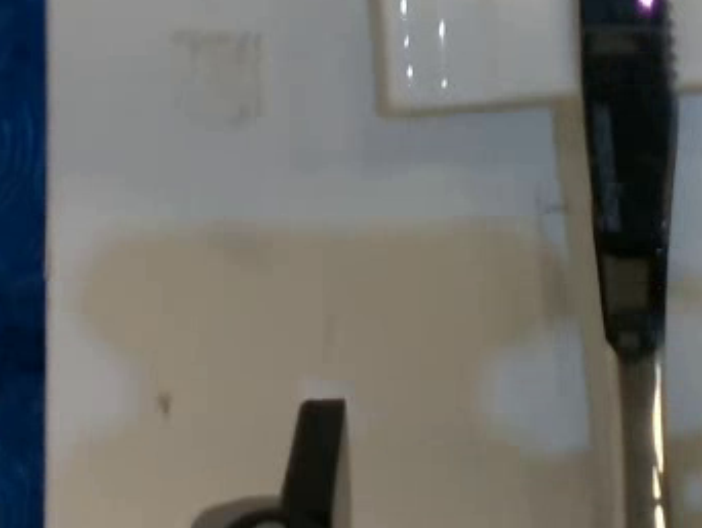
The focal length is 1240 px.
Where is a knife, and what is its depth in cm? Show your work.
Position in the image: (627, 70)
Opposite edges: (590, 178), (672, 172)
Apparent size = sqrt((672 - 590)**2 + (178 - 172)**2) = 82 px
Actual size ~ 1.5 cm
Distance from the camera = focal length * actual size / apparent size = 1240 * 1.5 / 82 = 22.7 cm
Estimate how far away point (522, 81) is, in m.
0.242
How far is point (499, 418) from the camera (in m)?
0.260
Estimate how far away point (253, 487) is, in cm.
26.8
